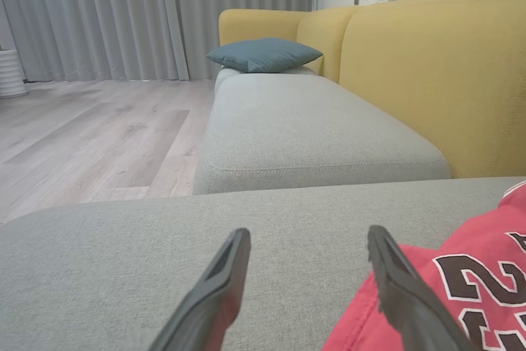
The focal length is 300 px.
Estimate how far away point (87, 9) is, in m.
2.808
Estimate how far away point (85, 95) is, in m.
2.513
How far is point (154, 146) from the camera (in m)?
1.541
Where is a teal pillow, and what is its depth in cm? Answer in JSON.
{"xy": [267, 55], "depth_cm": 150.9}
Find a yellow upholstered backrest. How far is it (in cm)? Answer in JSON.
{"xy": [501, 67], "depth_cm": 56.6}
